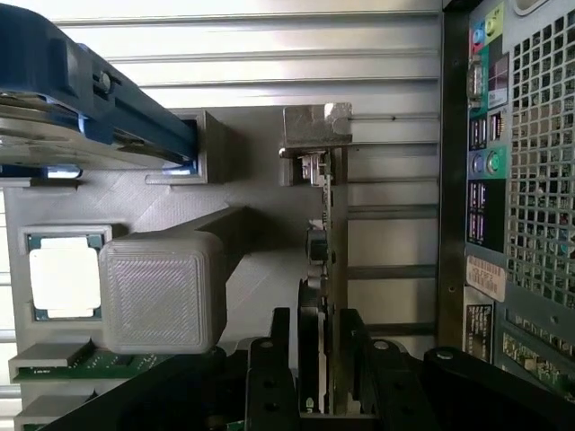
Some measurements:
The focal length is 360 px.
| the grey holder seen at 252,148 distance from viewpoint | 0.220 metres |
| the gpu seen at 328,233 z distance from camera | 0.150 metres |
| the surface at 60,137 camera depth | 0.107 metres |
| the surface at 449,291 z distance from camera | 0.217 metres |
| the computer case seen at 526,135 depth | 0.155 metres |
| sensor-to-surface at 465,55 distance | 0.202 metres |
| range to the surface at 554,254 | 0.140 metres |
